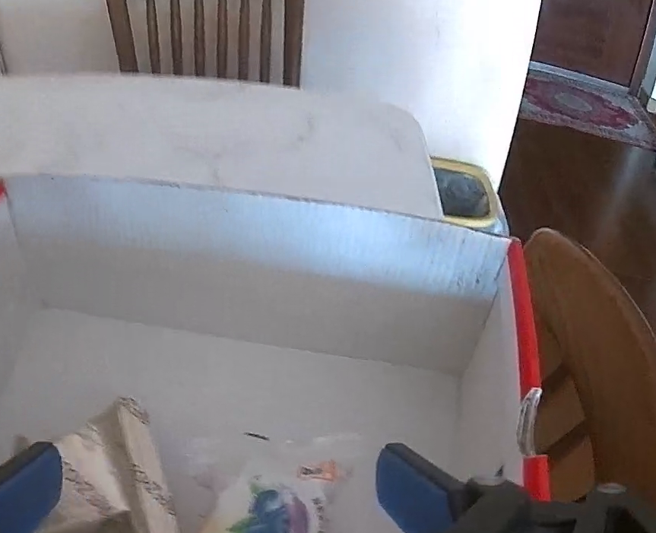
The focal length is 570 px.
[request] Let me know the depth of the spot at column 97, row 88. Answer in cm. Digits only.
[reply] 58.8
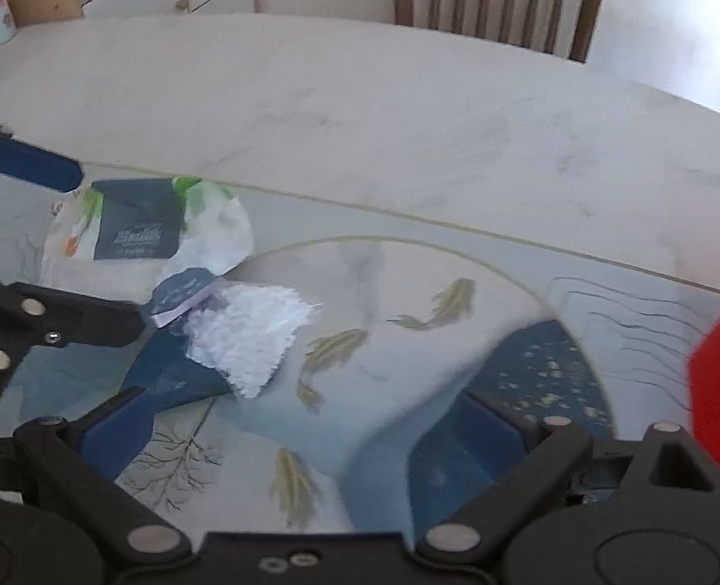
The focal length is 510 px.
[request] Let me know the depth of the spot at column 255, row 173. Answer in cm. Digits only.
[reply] 34.0
